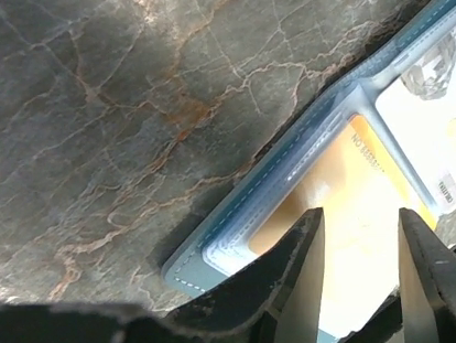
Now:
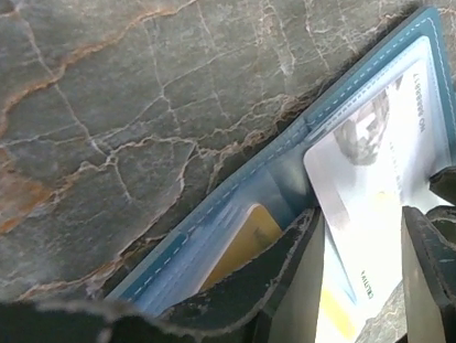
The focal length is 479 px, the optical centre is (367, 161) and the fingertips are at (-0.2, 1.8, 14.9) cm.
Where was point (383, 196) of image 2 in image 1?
out of view
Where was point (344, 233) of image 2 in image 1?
[417, 153]
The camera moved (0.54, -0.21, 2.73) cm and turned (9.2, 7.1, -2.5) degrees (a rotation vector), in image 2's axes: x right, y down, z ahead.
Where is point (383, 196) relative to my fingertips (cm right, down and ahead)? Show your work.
Same point in image 1: out of view, so can't triangulate
Depth by eye ≈ 16.5 cm
Right of the camera = (x - centre x) × depth / focal length = (383 - 367) × 16.5 / 479 = 0.6 cm
Down from the camera = (y - centre y) × depth / focal length = (196 - 161) × 16.5 / 479 = 1.2 cm
Offset = (right, down, depth) - fingertips = (0.6, 1.2, 16.5) - (-0.2, 1.8, 14.9) = (0.8, -0.6, 1.6) cm
Between the fingers? maybe
